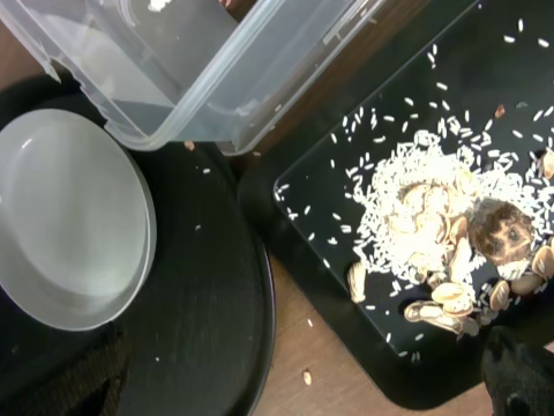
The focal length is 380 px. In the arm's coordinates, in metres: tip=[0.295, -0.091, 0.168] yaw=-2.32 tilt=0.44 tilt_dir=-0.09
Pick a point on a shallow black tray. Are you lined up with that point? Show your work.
Shallow black tray: pixel (493, 71)
Spot straight below the gripper: (373, 236)
Offset right in the picture ~ 0.071 m
Offset up in the picture ~ 0.107 m
Picture right, in the arm's axes = (cos(yaw), sin(yaw)) = (cos(-2.32), sin(-2.32)) = (-0.681, -0.732)
Picture up, in the arm's axes = (-sin(yaw), cos(yaw)) = (0.732, -0.681)
Move = offset right * picture right + offset up * picture up = 0.071 * (-0.681, -0.732) + 0.107 * (0.732, -0.681) = (0.030, -0.125) m
New position = tip + move = (0.295, -0.091) + (0.030, -0.125) = (0.325, -0.216) m
Distance to move = sqrt(0.030**2 + (-0.125)**2) = 0.129 m
Lined up (within 0.02 m)? 0.129 >= 0.02, so no
